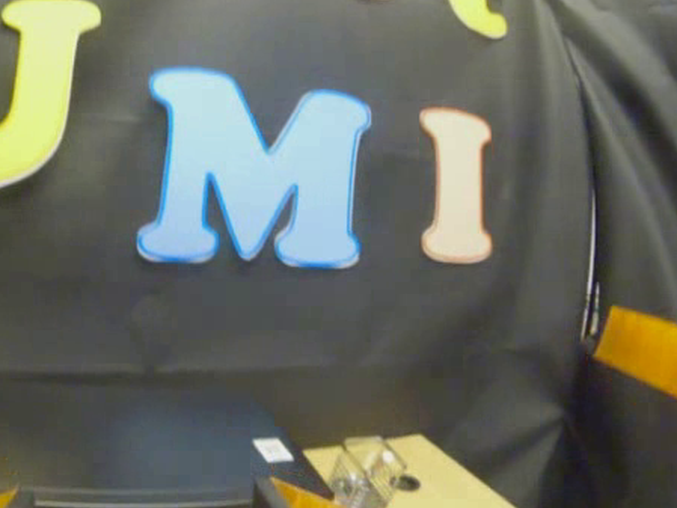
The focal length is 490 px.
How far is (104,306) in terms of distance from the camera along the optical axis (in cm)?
61.1

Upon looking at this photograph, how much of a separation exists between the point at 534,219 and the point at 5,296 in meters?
1.045

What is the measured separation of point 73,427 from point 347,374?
0.522 metres

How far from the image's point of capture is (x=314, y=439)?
0.836m

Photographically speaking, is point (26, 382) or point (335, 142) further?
point (335, 142)

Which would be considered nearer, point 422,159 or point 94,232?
point 94,232

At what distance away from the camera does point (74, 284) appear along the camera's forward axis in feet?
1.917

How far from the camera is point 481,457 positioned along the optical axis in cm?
111.2

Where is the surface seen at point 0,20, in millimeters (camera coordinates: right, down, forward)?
(-437, -408, 496)

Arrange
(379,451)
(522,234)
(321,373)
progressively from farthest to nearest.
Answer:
(522,234) > (321,373) > (379,451)

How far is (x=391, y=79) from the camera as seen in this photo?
2.707ft

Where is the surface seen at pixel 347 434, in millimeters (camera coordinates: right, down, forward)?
(40, 381, 871)

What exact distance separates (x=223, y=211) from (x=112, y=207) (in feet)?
0.535

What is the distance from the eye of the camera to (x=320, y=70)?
2.480ft

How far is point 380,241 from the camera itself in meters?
0.826

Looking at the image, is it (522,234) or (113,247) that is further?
(522,234)

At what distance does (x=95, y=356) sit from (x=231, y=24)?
24.42 inches

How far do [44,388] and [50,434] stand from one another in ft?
0.371

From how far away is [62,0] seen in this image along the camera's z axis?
53.3cm

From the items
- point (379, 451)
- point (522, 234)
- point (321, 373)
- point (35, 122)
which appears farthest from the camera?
point (522, 234)

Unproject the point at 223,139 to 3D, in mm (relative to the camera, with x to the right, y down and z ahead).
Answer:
(-158, -190, 673)

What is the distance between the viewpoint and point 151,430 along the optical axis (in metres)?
0.426

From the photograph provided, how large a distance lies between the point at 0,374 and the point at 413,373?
0.732 metres
